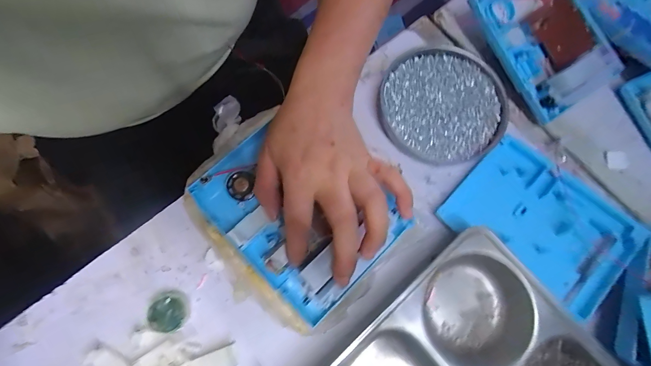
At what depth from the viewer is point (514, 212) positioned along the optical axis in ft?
1.05

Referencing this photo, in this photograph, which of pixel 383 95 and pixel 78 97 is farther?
pixel 383 95

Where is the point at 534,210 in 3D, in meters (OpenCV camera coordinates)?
(0.214, 0.028, 0.321)

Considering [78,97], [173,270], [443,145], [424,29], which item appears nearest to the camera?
[78,97]

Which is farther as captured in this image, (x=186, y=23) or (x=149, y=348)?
(x=149, y=348)

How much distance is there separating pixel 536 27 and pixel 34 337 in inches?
23.42

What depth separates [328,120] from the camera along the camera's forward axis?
0.25 m

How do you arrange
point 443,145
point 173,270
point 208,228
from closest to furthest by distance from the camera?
point 208,228, point 173,270, point 443,145

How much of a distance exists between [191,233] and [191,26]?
7.36 inches

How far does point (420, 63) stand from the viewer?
36.0 cm

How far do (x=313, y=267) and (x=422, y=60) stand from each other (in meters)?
0.27

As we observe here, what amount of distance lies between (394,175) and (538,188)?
18.2cm

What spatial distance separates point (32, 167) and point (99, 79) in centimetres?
50.4

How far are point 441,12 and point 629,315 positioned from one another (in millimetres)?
362

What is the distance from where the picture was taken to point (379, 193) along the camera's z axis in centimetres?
22.6

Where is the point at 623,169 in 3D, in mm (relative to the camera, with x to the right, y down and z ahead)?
(328, -15, 345)

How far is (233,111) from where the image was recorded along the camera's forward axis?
0.31 m

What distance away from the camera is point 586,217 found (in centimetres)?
31.9

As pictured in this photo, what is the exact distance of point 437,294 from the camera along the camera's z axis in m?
0.31

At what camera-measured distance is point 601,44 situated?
37.4cm

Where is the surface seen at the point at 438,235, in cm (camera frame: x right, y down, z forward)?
(11.5, 5.4, 31.9)

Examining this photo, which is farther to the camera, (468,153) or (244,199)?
(468,153)

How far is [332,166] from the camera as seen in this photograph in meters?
0.23
